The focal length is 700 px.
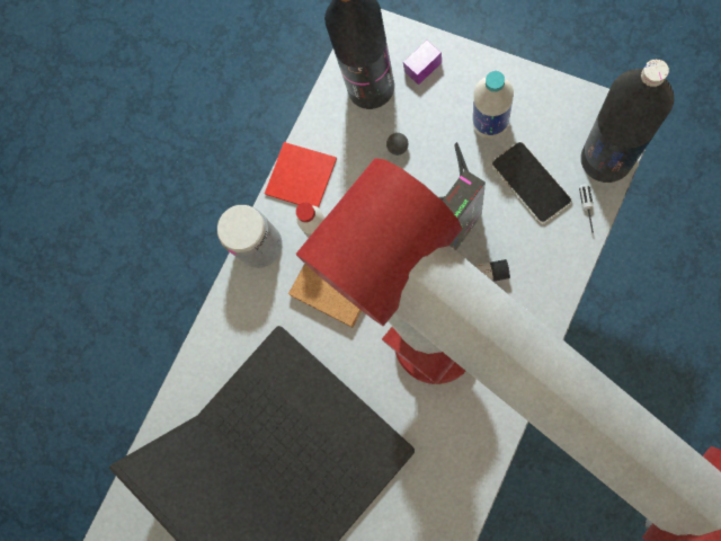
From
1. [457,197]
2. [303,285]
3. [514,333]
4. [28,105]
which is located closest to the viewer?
[514,333]

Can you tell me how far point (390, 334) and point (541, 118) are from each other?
0.507 metres

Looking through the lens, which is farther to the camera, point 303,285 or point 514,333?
point 303,285

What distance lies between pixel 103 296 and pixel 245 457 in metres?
0.945

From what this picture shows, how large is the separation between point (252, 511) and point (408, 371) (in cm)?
32.9

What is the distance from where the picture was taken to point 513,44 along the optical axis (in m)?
1.928

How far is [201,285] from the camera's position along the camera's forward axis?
1.901m

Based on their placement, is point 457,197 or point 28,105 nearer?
point 457,197

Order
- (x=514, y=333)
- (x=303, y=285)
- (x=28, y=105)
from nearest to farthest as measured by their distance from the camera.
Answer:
(x=514, y=333) < (x=303, y=285) < (x=28, y=105)

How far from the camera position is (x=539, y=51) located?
1.914 metres

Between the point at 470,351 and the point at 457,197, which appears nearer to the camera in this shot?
the point at 470,351

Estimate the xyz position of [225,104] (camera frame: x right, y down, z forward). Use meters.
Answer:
(-0.384, -0.474, 2.007)

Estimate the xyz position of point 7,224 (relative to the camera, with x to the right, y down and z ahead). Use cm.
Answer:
(-101.6, -13.1, 201.9)

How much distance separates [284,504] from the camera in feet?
3.774

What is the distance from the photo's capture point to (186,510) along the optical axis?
3.417 feet

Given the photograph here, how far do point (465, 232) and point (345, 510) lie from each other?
1.624ft

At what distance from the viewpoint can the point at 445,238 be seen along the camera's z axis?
621 millimetres

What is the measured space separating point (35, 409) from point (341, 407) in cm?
111.6

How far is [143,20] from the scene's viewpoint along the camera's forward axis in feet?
6.902

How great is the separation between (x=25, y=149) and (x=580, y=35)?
1612mm

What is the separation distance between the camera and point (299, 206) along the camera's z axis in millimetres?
1128

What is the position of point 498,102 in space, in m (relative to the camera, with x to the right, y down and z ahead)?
(0.221, -0.270, 1.130)

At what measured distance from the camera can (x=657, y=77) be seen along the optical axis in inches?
35.85
